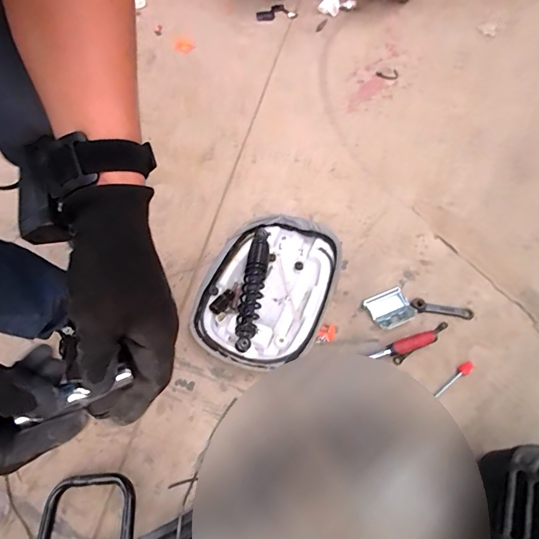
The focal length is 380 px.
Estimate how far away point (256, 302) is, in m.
0.780
